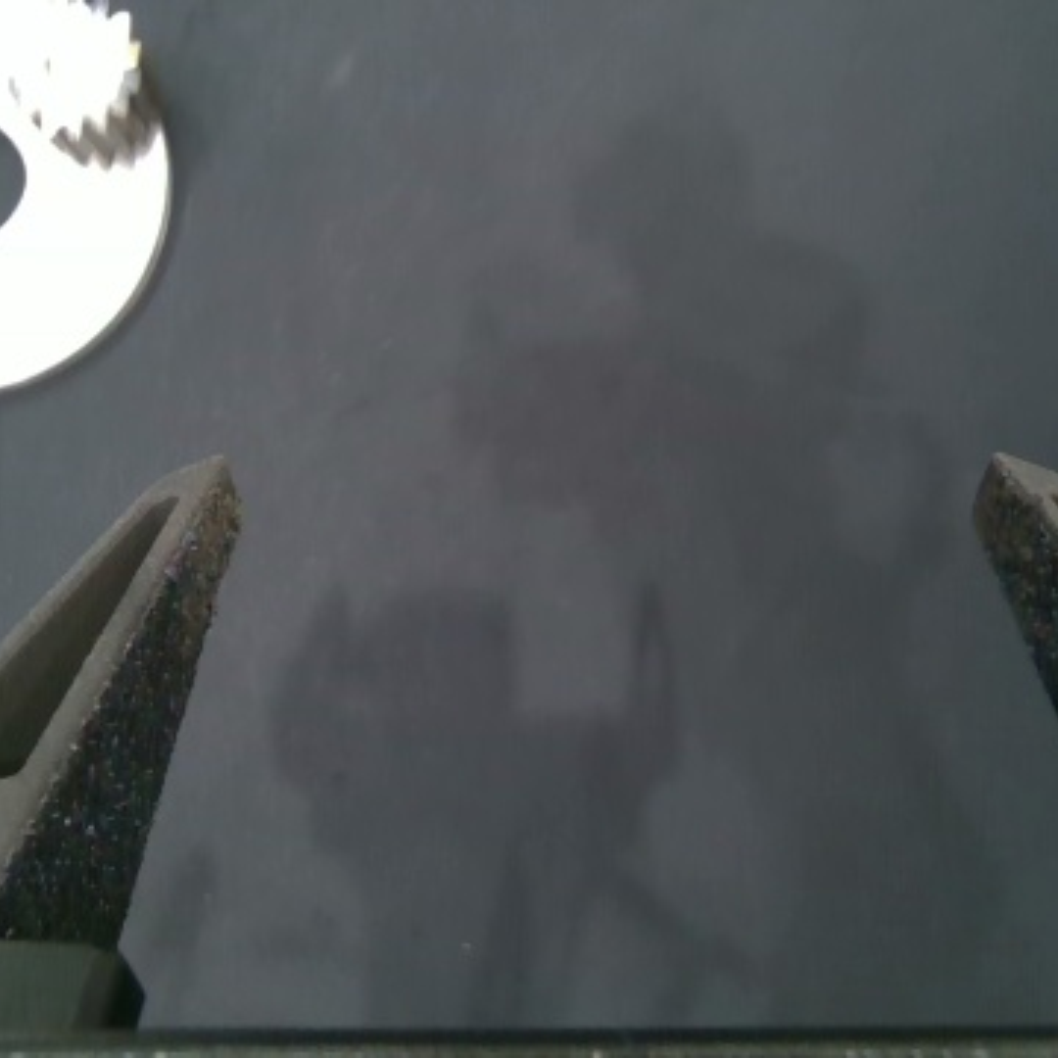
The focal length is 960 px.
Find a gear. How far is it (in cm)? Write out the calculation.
Pixel: (77, 86)
Opposite edges: (19, 99), (138, 67)
Span in pixels = sqrt((138 - 19)^2 + (99 - 67)^2) = 123 px
Real span ≈ 3.9 cm
Depth = focal length * real span / span in pixels = 960 * 3.9 / 123 = 30.4 cm
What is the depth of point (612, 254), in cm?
32.7
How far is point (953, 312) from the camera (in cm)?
33.5
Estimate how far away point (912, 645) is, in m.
0.33
